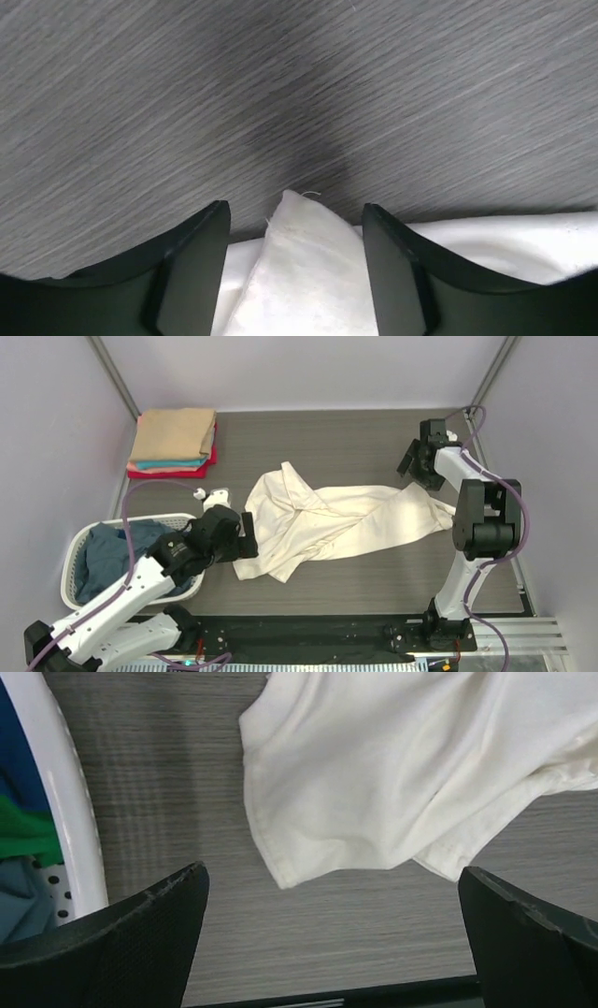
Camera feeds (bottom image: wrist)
Operator: With respect to the gripper, is the basket at pixel [68, 801] located on the left or on the right?
[a] right [b] left
Robot: b
Operator: If the hand keeps moving straight where it points, how far until the fingertips are level with the basket at pixel [68, 801]?
[a] 1.2 inches [b] 4.3 inches [c] 2.2 inches
Robot: a
